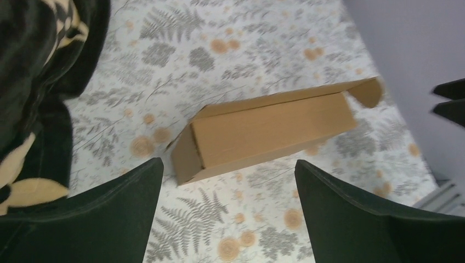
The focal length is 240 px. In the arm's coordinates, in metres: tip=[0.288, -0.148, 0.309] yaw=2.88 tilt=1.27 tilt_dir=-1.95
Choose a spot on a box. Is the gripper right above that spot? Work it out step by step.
Box: at (241, 133)
Where the gripper would land: (173, 203)
Error right in the picture ≈ 0.054 m
Error up in the picture ≈ 0.069 m
Picture right, in the arm's axes = (cos(yaw), sin(yaw)) = (cos(2.88), sin(2.88)) = (-0.966, 0.259)
Picture up, in the arm's axes = (-sin(yaw), cos(yaw)) = (-0.259, -0.966)
Move = error right · picture right + error up · picture up = 0.054 · (-0.966, 0.259) + 0.069 · (-0.259, -0.966) = (-0.070, -0.053) m
New position = tip + move = (0.288, -0.148) + (-0.070, -0.053) = (0.218, -0.201) m
Length of the move = √((-0.070)² + (-0.053)²) = 0.088 m
Lined up (within 0.02 m)? 0.088 ≥ 0.02, so no
